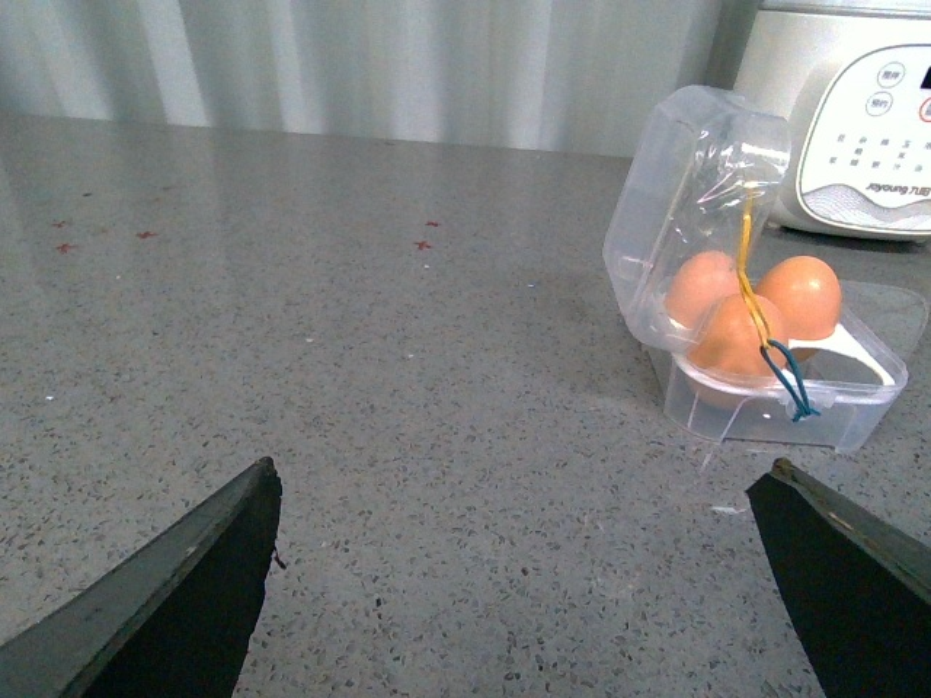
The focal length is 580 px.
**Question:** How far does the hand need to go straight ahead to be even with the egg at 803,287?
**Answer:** Roughly 18.5 centimeters

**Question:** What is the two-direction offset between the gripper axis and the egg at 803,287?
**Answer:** Right: 15.8 centimeters, down: 4.2 centimeters

